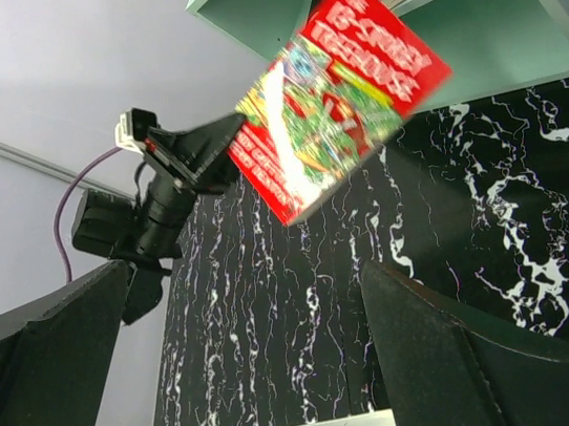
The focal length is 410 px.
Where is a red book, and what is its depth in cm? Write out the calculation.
Pixel: (354, 75)
Opposite edges: (248, 178), (400, 22)
Apparent span = √((400 - 248)² + (178 - 22)²) = 218 px
Physical span ≈ 19.4 cm
Depth = focal length · physical span / apparent span = 410 · 19.4 / 218 = 36.5 cm
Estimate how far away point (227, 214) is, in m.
1.004
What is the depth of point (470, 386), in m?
0.077
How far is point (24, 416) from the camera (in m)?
0.082
